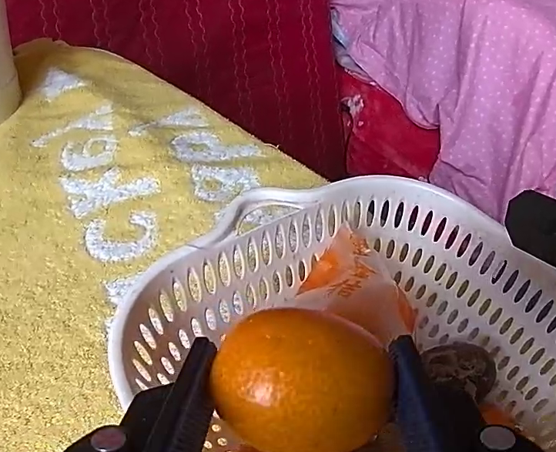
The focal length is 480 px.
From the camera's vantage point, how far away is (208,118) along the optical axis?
400 millimetres

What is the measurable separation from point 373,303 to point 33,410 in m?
0.161

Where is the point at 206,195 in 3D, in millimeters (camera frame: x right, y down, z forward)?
(-47, -20, 307)

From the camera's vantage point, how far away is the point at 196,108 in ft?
1.363

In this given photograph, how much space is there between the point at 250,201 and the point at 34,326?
0.136m

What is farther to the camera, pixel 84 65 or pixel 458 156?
pixel 458 156

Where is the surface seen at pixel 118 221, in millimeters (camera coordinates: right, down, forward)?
(-100, -3, 286)

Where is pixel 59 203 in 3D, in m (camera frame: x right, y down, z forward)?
(-0.146, -0.015, 0.293)

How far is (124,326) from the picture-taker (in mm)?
144

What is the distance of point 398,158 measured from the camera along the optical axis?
3.888ft

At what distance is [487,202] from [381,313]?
91.9 cm

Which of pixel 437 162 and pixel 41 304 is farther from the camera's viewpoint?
pixel 437 162

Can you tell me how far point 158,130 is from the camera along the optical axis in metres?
0.367

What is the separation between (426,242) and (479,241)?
0.027m

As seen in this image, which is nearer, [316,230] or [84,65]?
[316,230]

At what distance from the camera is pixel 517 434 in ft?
0.246

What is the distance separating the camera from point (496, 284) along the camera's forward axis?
198 millimetres

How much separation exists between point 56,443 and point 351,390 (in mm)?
151

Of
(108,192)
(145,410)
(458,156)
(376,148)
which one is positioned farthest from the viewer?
(376,148)

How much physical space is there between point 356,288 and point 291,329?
0.080 m

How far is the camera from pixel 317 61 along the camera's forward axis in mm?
1177

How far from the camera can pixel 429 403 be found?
8.9 cm

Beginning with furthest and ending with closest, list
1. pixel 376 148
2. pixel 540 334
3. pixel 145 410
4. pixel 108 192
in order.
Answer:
pixel 376 148 → pixel 108 192 → pixel 540 334 → pixel 145 410
